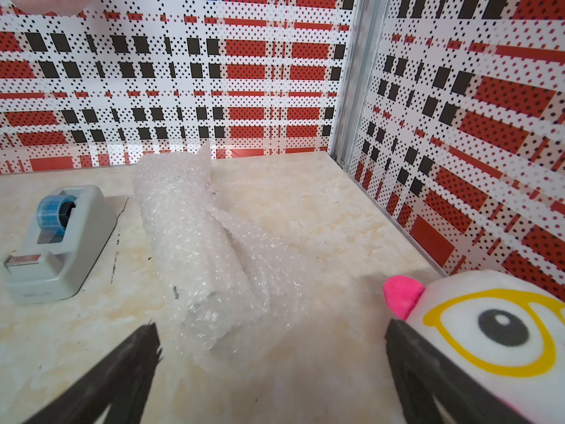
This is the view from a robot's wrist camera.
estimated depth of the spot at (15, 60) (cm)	33.0
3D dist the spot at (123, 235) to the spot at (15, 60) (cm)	31.9
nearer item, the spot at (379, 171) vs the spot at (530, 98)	spot at (530, 98)
